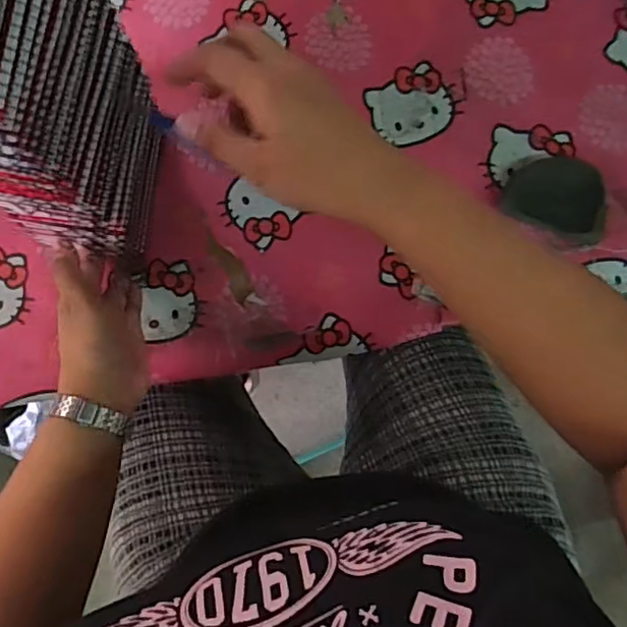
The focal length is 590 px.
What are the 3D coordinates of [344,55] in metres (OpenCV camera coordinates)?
(0.030, -0.246, 0.562)

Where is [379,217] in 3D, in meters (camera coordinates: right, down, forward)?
(0.035, -0.052, 0.316)

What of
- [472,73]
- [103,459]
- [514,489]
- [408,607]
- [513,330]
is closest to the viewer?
[408,607]

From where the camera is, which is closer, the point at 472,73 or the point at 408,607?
the point at 408,607

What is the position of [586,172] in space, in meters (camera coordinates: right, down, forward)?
(0.241, -0.124, 0.520)

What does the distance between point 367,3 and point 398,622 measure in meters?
0.54

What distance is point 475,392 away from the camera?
0.54 meters

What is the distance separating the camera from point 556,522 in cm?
49.8

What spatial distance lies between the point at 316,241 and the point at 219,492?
0.24 meters

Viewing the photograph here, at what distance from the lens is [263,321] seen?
1.716 feet

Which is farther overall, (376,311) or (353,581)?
(376,311)

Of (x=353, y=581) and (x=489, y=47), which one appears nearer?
(x=353, y=581)

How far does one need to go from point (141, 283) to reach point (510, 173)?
1.145 ft

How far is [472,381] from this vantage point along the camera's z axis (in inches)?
21.32

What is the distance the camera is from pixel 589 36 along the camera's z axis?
22.08 inches

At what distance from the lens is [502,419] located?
533mm

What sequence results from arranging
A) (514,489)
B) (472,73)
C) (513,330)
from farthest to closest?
(472,73)
(514,489)
(513,330)

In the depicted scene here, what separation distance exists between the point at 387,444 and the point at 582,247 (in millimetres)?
248

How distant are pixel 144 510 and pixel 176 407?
0.319 feet

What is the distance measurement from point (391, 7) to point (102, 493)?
19.56 inches

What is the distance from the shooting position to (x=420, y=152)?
21.47 inches

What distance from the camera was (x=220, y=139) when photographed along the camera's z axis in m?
0.33

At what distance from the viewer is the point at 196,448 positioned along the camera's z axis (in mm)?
556
